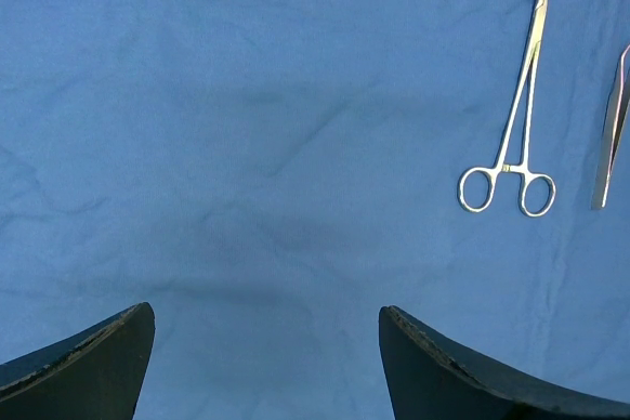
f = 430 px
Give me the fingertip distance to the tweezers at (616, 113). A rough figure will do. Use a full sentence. The separation between the fingertips and the tweezers at (616, 113) measures 32 cm.
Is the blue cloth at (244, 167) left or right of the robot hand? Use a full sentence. With the gripper as reference, the blue cloth at (244, 167) sits to the left.
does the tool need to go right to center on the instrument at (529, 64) yes
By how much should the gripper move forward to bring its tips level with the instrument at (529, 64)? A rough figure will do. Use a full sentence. To be level with the instrument at (529, 64), the gripper must still advance 21 cm.
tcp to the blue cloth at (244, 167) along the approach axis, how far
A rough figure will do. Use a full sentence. For the fingertips to be even with the blue cloth at (244, 167), the arm must advance 13 cm.
